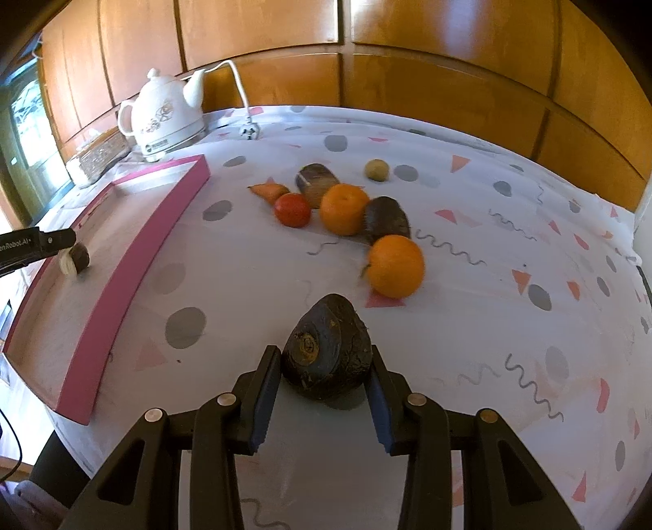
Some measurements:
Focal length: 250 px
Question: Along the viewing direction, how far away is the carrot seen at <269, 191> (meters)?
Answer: 0.212 m.

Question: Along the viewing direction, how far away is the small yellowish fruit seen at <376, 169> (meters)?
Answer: 0.244 m.

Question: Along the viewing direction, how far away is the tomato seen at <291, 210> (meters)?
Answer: 0.190 m.

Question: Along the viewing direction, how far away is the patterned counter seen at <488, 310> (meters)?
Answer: 0.150 m.

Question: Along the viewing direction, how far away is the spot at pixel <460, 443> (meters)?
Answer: 0.061 m.

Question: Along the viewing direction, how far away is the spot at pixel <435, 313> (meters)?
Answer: 0.150 m.

